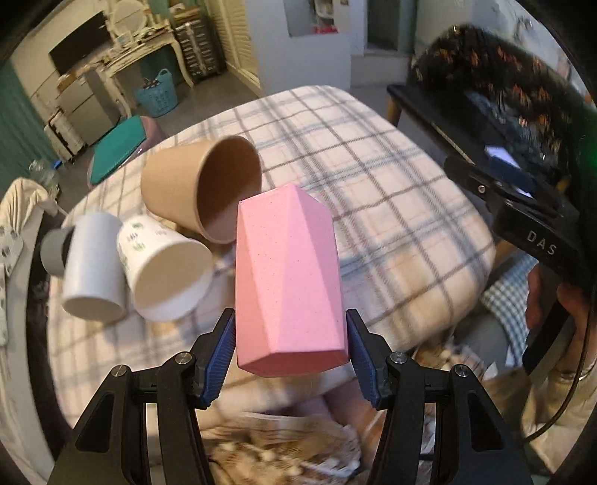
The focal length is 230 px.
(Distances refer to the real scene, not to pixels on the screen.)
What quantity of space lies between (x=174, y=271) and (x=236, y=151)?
0.362 ft

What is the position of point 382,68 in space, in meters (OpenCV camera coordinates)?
(0.655, -1.327, 1.118)

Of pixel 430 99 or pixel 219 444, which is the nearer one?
pixel 219 444

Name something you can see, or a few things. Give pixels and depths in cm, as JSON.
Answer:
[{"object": "pink faceted cup", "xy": [287, 284], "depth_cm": 9.4}, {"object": "plaid-covered table", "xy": [391, 209], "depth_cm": 19.8}, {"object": "white printed paper cup", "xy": [164, 265], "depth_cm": 14.1}, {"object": "plain white cup", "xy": [93, 269], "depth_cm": 14.7}, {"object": "brown paper cup", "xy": [209, 187], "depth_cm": 22.4}]

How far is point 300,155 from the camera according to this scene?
0.793 feet

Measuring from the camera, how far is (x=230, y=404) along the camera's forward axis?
14.4 cm

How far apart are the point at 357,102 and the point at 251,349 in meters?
0.36

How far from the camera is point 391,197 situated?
0.20 m

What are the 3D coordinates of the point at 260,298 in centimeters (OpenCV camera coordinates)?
(-1.2, 1.8, 9.3)

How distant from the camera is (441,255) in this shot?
172 mm

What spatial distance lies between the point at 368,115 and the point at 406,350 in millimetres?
294

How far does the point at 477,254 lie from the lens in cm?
16.6

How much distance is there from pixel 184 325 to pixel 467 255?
262mm

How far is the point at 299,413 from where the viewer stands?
0.14 meters

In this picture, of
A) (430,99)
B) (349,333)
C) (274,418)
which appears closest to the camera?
(349,333)

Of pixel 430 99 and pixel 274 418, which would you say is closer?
pixel 274 418

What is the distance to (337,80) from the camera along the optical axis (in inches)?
45.01

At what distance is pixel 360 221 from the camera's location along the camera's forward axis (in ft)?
0.64
